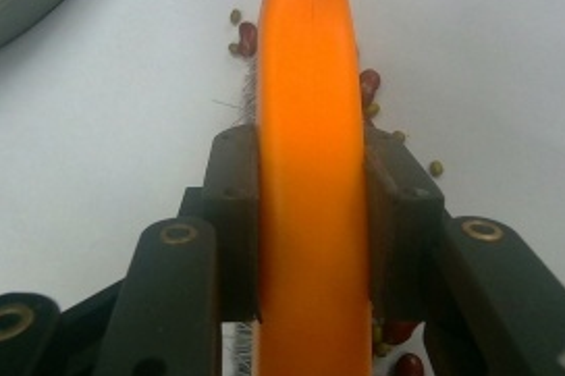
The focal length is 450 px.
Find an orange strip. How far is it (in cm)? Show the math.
Position in the image: (314, 329)
Edge pixels: (262, 168), (362, 168)
Size in the image = 362 - 262 = 100 px
Actual size: about 1.9 cm
Distance = focal length * actual size / size in the image = 450 * 1.9 / 100 = 8.6 cm
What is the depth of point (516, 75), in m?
0.146
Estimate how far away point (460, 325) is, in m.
0.069
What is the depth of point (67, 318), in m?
0.066
